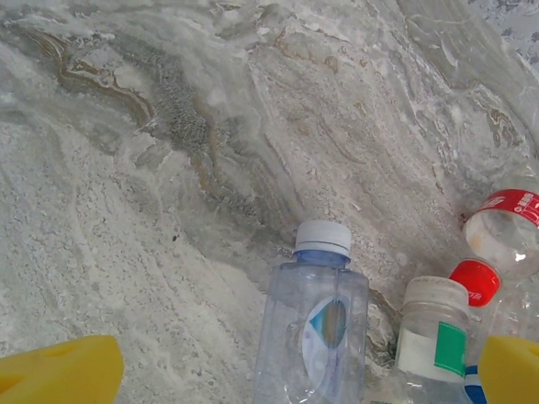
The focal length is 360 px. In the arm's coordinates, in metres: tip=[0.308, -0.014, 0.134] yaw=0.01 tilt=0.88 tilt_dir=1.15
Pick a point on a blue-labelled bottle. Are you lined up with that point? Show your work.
Blue-labelled bottle: pixel (309, 364)
Where the gripper would land, going straight down: (201, 350)
Error right in the picture ≈ 0.061 m
Error up in the picture ≈ -0.009 m
Picture right, in the arm's axes = (cos(yaw), sin(yaw)) = (cos(0.01), sin(0.01)) = (1.000, 0.010)
Picture up, in the arm's axes = (-sin(yaw), cos(yaw)) = (-0.010, 1.000)
Move = error right × picture right + error up × picture up = 0.061 × (1.000, 0.010) + (-0.009) × (-0.010, 1.000) = (0.061, -0.008) m
Goal = tip + move = (0.308, -0.014) + (0.061, -0.008) = (0.369, -0.022) m
Length of the move = √(0.061² + (-0.008)²) = 0.062 m
Lined up (within 0.02 m)? 0.062 ≥ 0.02, so no
